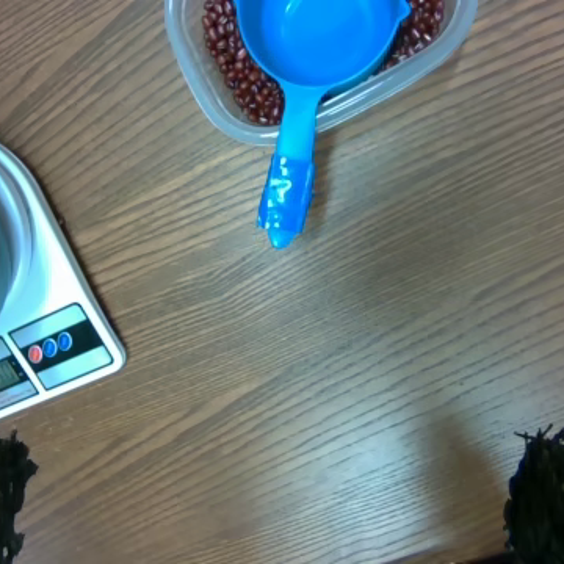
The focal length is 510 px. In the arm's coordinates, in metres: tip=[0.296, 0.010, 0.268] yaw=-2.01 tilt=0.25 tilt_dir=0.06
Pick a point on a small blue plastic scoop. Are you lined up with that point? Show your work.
Small blue plastic scoop: pixel (317, 41)
Where the gripper would land: (321, 247)
Error right in the picture ≈ -0.004 m
Error up in the picture ≈ 0.128 m
Picture right, in the arm's axes = (cos(yaw), sin(yaw)) = (cos(-2.01), sin(-2.01)) = (-0.425, -0.905)
Picture up, in the arm's axes = (-sin(yaw), cos(yaw)) = (0.905, -0.425)
Move = error right × picture right + error up × picture up = -0.004 × (-0.425, -0.905) + 0.128 × (0.905, -0.425) = (0.118, -0.051) m
New position = tip + move = (0.296, 0.010) + (0.118, -0.051) = (0.414, -0.041) m
Length of the move = √(0.118² + (-0.051)²) = 0.129 m
Lined up (within 0.02 m)? 0.129 ≥ 0.02, so no
